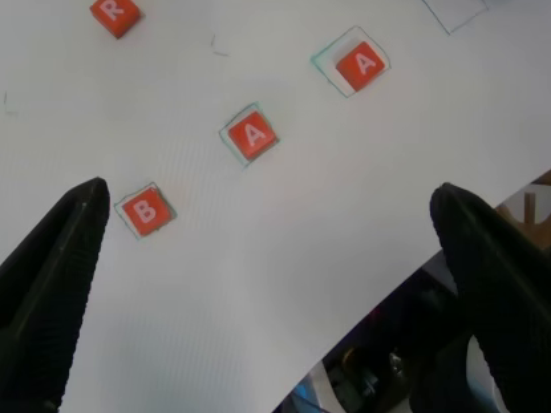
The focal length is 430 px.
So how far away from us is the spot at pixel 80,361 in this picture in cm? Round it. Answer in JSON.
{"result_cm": 34}
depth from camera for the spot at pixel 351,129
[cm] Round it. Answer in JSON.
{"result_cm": 39}
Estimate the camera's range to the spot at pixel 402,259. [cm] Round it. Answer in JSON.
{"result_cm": 39}
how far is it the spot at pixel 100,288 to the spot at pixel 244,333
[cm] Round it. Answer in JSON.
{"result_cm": 13}
